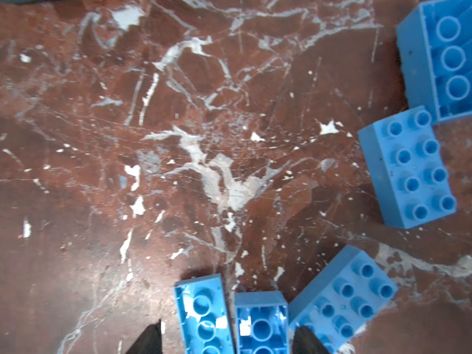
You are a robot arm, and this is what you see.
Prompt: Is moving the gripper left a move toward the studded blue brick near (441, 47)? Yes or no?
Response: no

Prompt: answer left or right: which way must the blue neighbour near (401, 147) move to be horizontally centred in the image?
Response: left

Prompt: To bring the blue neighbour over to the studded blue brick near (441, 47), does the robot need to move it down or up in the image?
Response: up

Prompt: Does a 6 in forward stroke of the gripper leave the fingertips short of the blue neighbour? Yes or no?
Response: no

